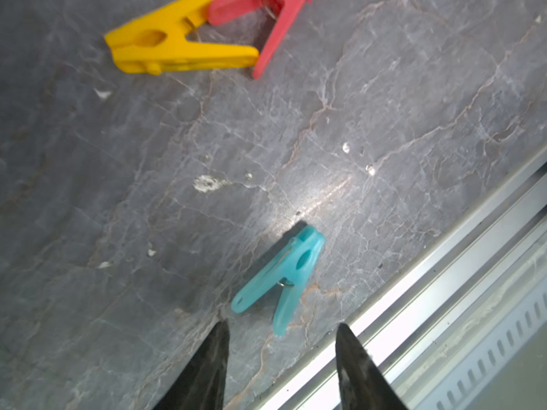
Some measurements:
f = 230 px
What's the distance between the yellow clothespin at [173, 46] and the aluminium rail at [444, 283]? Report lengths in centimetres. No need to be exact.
20 centimeters
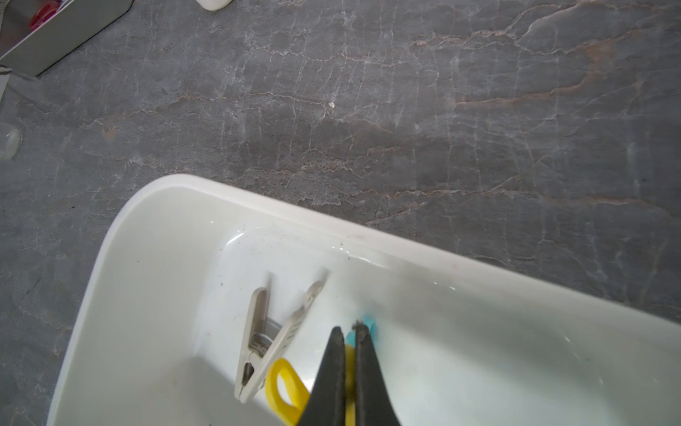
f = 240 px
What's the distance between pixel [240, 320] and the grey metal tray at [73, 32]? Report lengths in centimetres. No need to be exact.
36 centimeters
